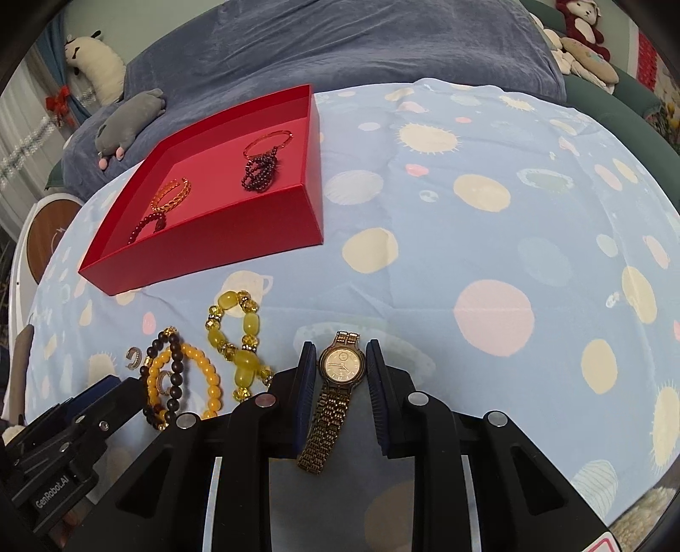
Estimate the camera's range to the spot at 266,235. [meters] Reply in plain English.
In this image, the depth of the spot at 266,235 is roughly 0.160 meters.
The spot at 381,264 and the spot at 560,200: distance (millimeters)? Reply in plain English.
Straight-line distance, the spot at 381,264 to the spot at 560,200: 176 millimeters.
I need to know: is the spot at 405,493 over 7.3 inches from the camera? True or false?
False.
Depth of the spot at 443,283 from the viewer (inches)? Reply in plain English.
From the lens, the spot at 443,283 is about 5.6 inches away.
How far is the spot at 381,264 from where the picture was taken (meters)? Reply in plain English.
The spot at 381,264 is at a depth of 0.156 meters.
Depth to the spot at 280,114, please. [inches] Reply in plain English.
From the lens, the spot at 280,114 is about 11.4 inches away.
